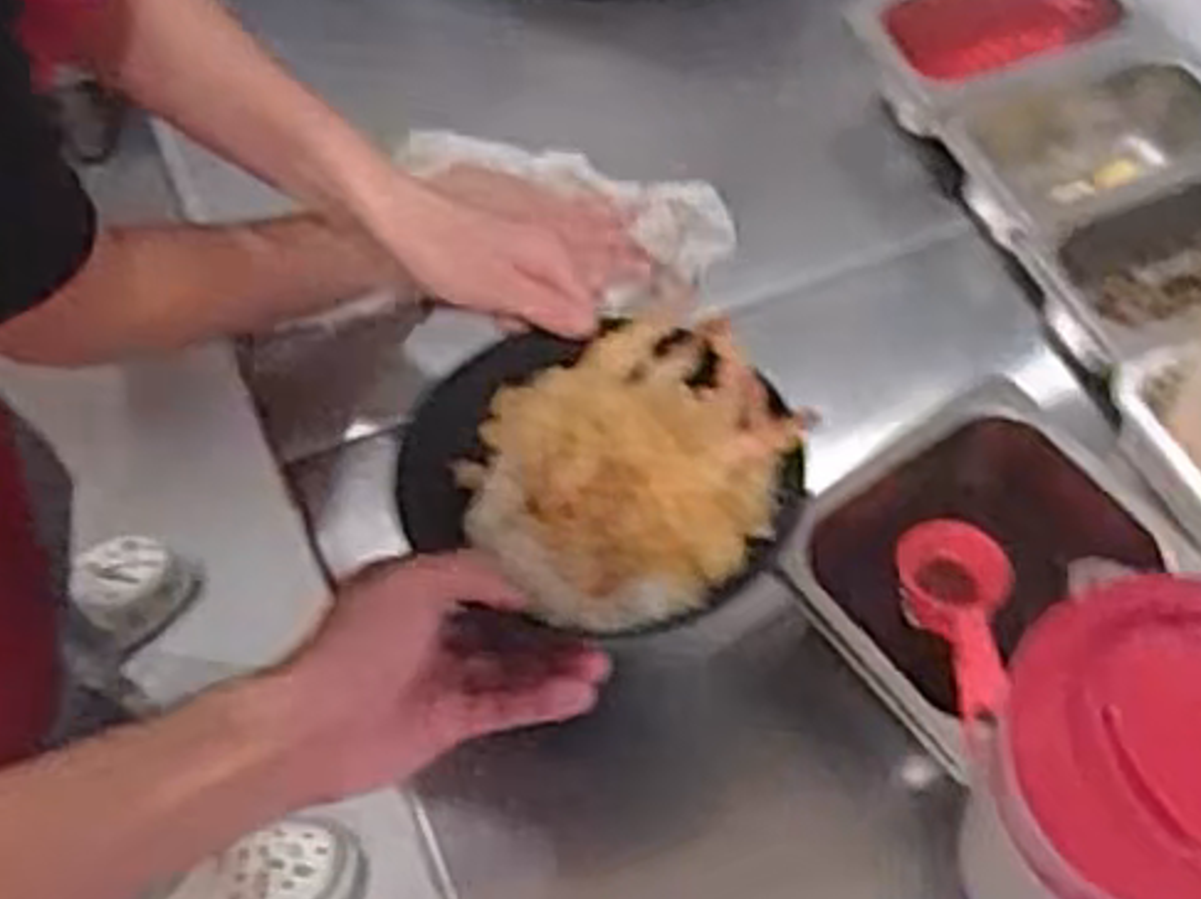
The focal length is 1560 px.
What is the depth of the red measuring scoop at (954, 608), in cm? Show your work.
Edges: (946, 518), (978, 721)
Actual size ≈ 10.5 cm
Size in the image = √((978 - 946)² + (721 - 518)²) = 206 px
Distance = focal length · actual size / size in the image = 1560 · 10.5 / 206 = 79.5 cm
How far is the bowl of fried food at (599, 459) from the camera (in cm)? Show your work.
Edges: (396, 479), (802, 479)
Actual size ≈ 19.2 cm
Size in the image = 802 - 396 = 406 px
Distance = focal length · actual size / size in the image = 1560 · 19.2 / 406 = 73.8 cm
